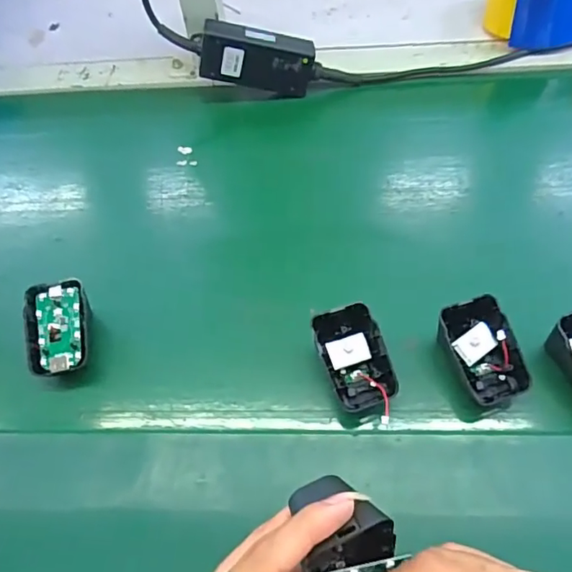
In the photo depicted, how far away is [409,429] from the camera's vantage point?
1.146ft

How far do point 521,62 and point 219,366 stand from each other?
18.30 inches

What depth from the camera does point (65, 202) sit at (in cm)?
50.2

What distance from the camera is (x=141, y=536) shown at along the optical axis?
0.351 meters

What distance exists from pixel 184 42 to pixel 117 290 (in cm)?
25.8

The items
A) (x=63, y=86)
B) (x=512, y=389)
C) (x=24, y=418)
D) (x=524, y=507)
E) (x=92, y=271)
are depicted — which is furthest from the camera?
(x=63, y=86)

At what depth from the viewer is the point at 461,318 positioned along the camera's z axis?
356 millimetres

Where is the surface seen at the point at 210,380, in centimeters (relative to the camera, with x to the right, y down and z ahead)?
(-7.7, 9.7, 53.0)

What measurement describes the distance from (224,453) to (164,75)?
1.499ft

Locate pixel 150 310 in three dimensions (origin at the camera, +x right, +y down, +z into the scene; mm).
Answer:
(-134, 25, 513)

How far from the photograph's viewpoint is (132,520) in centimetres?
35.5

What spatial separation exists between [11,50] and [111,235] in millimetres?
347

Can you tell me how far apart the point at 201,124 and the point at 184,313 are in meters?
0.221

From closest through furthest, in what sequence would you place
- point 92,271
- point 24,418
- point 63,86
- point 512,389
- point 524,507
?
point 524,507 → point 512,389 → point 24,418 → point 92,271 → point 63,86

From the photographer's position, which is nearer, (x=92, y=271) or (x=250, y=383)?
(x=92, y=271)

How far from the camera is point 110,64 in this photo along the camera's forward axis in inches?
24.68

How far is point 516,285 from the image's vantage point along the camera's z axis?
0.502 m

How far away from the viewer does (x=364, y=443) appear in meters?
0.339

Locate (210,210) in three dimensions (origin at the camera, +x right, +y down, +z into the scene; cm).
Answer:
(-8.2, -8.2, 56.4)

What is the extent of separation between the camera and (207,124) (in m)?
0.588

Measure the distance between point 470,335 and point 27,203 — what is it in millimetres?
421

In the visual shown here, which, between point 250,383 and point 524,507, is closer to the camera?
point 524,507

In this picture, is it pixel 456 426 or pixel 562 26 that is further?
pixel 562 26
